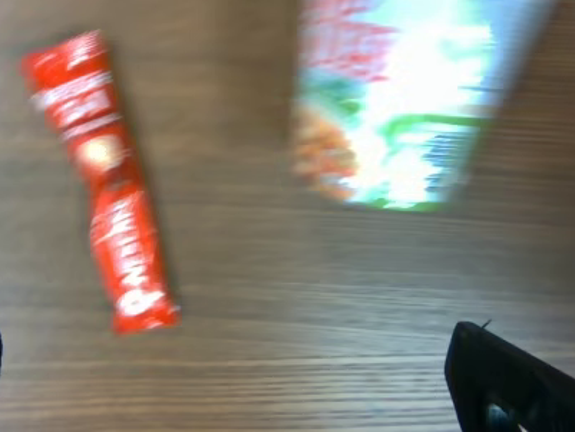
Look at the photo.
The end effector points straight at the crinkled red snack packet @ <66, 71> after shifting 7.6 cm left and 2.3 cm up.
The picture puts the crinkled red snack packet @ <66, 71> at a depth of 22.1 cm.
